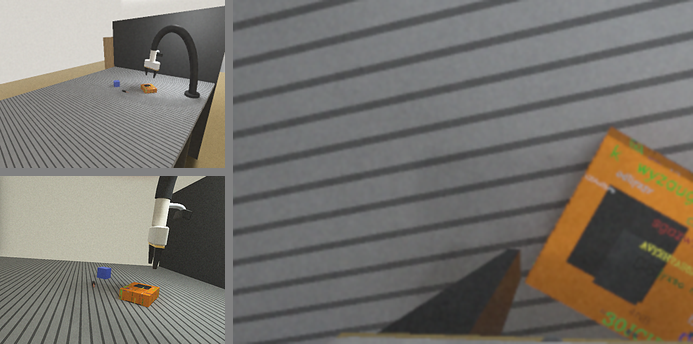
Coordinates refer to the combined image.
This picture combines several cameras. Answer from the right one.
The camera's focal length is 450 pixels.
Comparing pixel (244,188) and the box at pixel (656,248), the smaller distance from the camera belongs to the box at pixel (656,248).
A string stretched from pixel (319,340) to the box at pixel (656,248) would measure 8.9 inches.
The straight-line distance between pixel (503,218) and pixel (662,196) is 3.8 inches.
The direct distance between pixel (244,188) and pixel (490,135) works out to 6.0 inches.
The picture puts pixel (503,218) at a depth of 10.4 inches.
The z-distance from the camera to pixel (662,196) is 7.8 inches.
